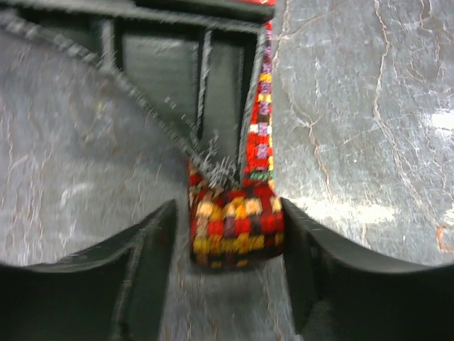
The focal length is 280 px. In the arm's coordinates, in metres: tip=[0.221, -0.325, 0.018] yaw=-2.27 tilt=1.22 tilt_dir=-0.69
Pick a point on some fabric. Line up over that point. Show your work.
Fabric: pixel (237, 223)
Spot straight below the gripper: (228, 210)
Offset right in the picture ≈ 0.006 m
Offset up in the picture ≈ -0.015 m
Picture right, in the arm's axes = (cos(yaw), sin(yaw)) = (cos(-2.27), sin(-2.27)) = (-0.644, -0.765)
Picture up, in the arm's axes = (-sin(yaw), cos(yaw)) = (0.765, -0.644)
Move = offset right × picture right + offset up × picture up = 0.006 × (-0.644, -0.765) + (-0.015) × (0.765, -0.644) = (-0.015, 0.005) m
Target = tip + move = (0.221, -0.325) + (-0.015, 0.005) = (0.206, -0.320) m
Length of the move = √((-0.015)² + 0.005²) = 0.016 m
Lined up to begin with (within 0.02 m)? 0.016 < 0.02, so yes
